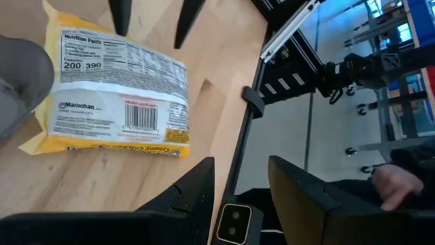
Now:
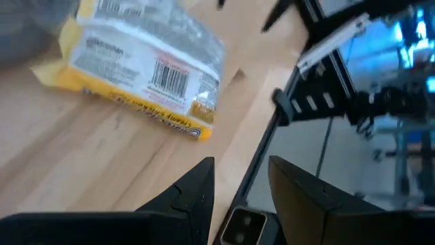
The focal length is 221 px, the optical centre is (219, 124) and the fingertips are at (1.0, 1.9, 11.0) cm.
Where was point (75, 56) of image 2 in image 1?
[52, 123]
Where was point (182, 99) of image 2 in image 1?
[156, 131]
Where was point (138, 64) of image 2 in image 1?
[109, 113]
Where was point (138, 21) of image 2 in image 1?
[100, 76]
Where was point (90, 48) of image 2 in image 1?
[63, 112]
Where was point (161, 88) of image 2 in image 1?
[135, 128]
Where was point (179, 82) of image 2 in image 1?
[150, 117]
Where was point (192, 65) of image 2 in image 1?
[157, 99]
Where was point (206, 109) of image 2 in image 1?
[180, 132]
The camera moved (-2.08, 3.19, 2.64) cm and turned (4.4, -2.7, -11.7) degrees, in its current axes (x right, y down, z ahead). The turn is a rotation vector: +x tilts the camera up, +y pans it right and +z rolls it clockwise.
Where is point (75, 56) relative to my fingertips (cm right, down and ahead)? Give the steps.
Same point in image 1: (52, 123)
Lens distortion: small
Corrected for the turn = (52, 123) rotated by (-4.4, 2.7, 11.7) degrees = (70, 108)
Parallax in y = 108 - 56 = 52 px
Pixels from centre = 108 - 124 = -16 px
Depth = (focal length * move down - pixels from centre * move ahead) / parallax = (221 * 3.19 - (-16) * 2.64) / 52 = (704.99 - (-42.24)) / 52 = 747.23 / 52 = 14.4 cm
Right of the camera = (x - centre x) * depth / focal length = (75 - 219) * 14.4 / 221 = -9.4 cm
Down from the camera = (y - centre y) * depth / focal length = (56 - 124) * 14.4 / 221 = -4.4 cm
From the fingertips = (right, down, depth) - fingertips = (-9.4, -4.4, 14.4) - (1.0, 1.9, 11.0) = (-10.4, -6.3, 3.4) cm
Would closing now pinch that exact spot? no
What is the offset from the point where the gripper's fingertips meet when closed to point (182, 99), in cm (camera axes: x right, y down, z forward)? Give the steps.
Same point in image 1: (156, 131)
Lens distortion: small
Corrected for the turn = (156, 131) rotated by (-4.4, 2.7, 11.7) degrees = (165, 136)
Parallax in y = 136 - 99 = 37 px
Pixels from centre = 136 - 124 = 12 px
Depth = (focal length * move down - pixels from centre * move ahead) / parallax = (221 * 3.19 - 12 * 2.64) / 37 = (704.99 - 31.68) / 37 = 673.31 / 37 = 18.2 cm
Right of the camera = (x - centre x) * depth / focal length = (182 - 219) * 18.2 / 221 = -3.0 cm
Down from the camera = (y - centre y) * depth / focal length = (99 - 124) * 18.2 / 221 = -2.1 cm
From the fingertips = (right, down, depth) - fingertips = (-3.0, -2.1, 18.2) - (1.0, 1.9, 11.0) = (-4.0, -4.0, 7.2) cm
Would closing now pinch that exact spot? no
